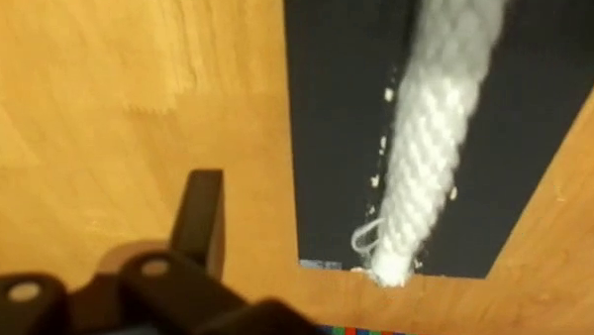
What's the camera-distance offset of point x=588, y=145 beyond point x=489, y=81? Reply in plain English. By about 0.131 m.
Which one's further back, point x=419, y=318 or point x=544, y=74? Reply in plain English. Point x=419, y=318 lies farther out.
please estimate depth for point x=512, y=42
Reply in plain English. That's 0.143 m.
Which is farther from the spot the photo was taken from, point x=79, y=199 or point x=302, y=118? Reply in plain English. Farther: point x=79, y=199
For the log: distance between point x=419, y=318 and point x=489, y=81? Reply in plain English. Straight line: 0.372 m.
